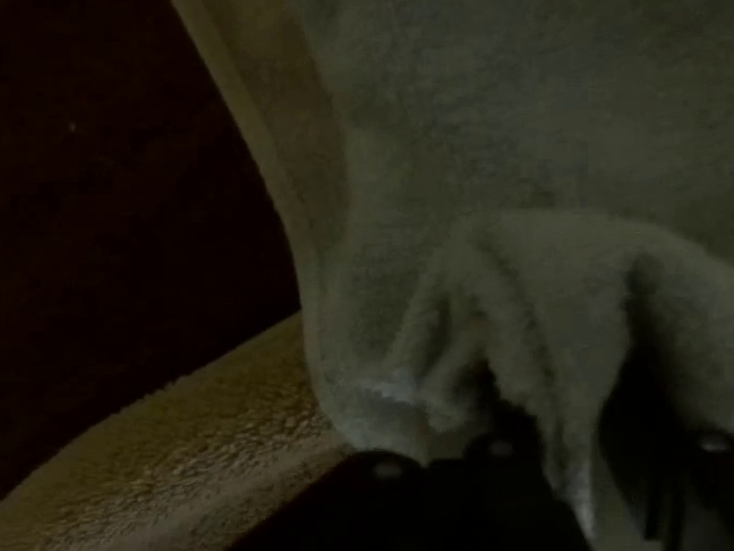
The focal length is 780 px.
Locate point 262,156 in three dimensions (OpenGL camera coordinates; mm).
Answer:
(-23, 26, -179)

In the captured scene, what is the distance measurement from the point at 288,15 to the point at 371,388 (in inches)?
3.13

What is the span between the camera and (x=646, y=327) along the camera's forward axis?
140 millimetres

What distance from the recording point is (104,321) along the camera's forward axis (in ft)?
0.753

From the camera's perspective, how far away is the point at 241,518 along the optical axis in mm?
245

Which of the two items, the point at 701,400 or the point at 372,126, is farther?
the point at 372,126

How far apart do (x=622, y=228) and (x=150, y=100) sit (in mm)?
113

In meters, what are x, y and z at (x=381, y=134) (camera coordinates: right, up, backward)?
(0.003, 0.029, -0.161)

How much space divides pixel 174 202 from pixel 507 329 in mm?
101

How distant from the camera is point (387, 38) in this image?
0.153m

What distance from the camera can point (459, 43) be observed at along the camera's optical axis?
15.3cm

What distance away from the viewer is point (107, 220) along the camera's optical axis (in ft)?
0.691

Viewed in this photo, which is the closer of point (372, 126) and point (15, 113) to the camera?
point (372, 126)

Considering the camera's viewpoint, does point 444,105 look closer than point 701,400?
No

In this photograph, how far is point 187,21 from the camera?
17.6cm

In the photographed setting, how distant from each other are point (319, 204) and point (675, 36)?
0.267 feet

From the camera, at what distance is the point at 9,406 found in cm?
25.7

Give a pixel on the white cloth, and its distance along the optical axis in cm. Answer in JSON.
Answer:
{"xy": [642, 136], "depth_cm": 15.7}
